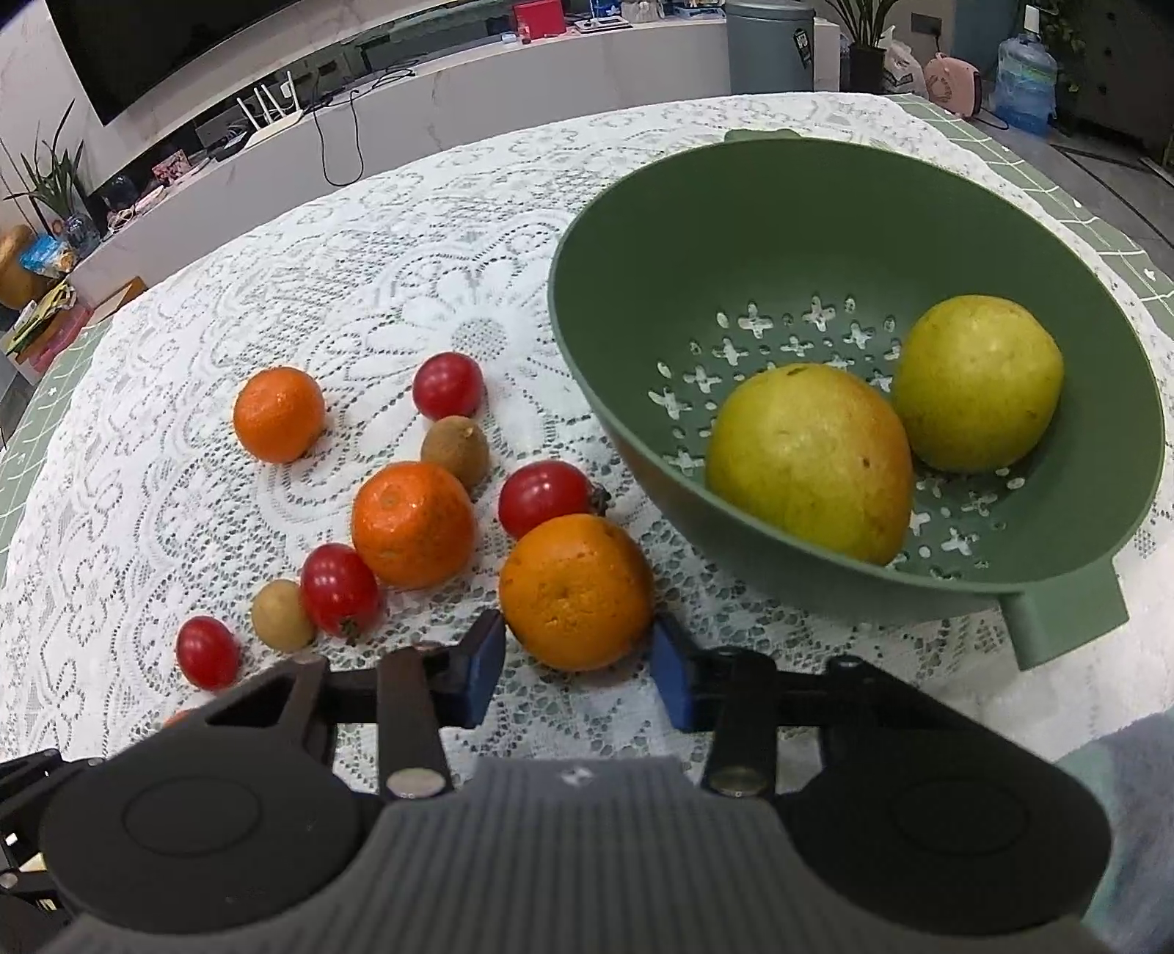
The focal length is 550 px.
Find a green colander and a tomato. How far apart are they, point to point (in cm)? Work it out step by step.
Green colander: at (748, 256), depth: about 21.5 cm
Tomato: at (450, 382), depth: about 22.0 cm
Offset across the image: about 13.8 cm
Depth offset = 22.0 - 21.5 = 0.5 cm
Straight-line distance = sqrt(offset across the image^2 + depth offset^2) = sqrt(13.8^2 + 0.5^2) = 13.8 cm
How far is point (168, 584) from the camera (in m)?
0.220
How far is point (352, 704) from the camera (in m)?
0.088
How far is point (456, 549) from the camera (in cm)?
17.9
